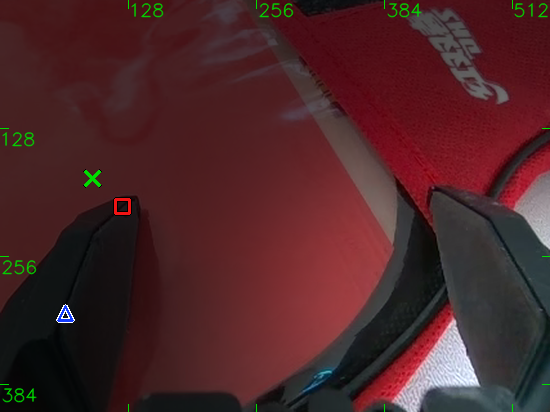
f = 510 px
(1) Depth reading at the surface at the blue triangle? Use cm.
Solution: 7.8 cm
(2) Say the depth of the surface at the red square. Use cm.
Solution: 11.5 cm
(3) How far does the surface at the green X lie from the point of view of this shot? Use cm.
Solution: 13.1 cm
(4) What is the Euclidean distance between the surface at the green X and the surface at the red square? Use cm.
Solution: 2.3 cm
